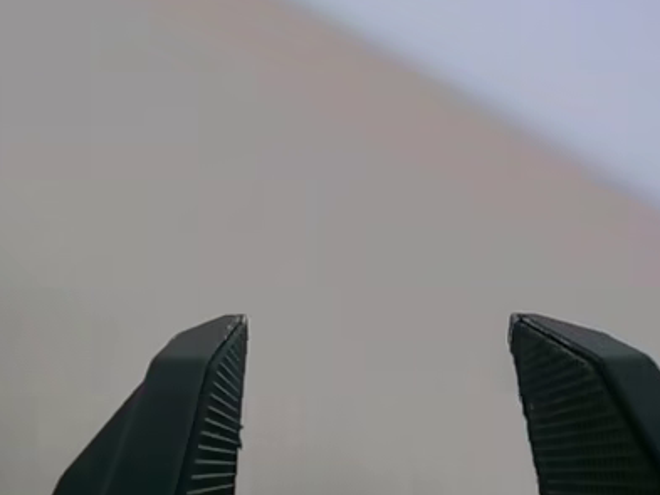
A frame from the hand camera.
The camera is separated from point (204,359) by 8 centimetres.
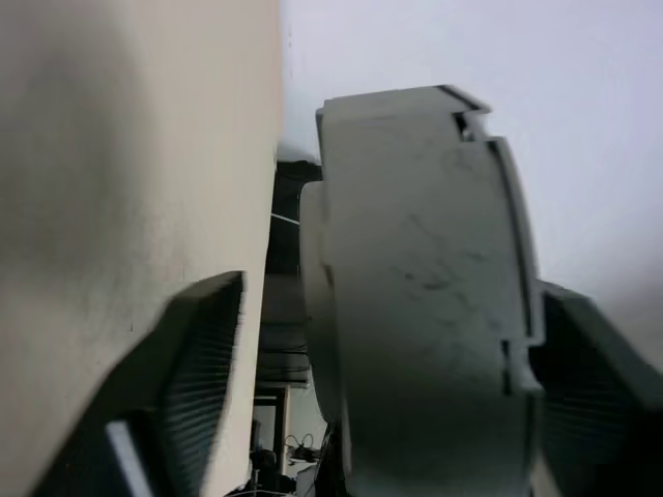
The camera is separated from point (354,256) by 7 centimetres.
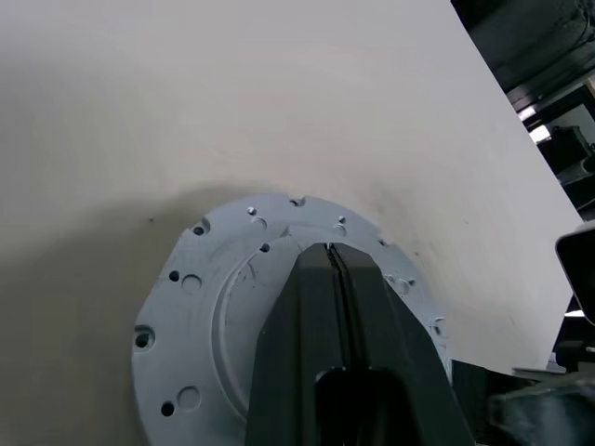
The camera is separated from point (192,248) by 10 centimetres.
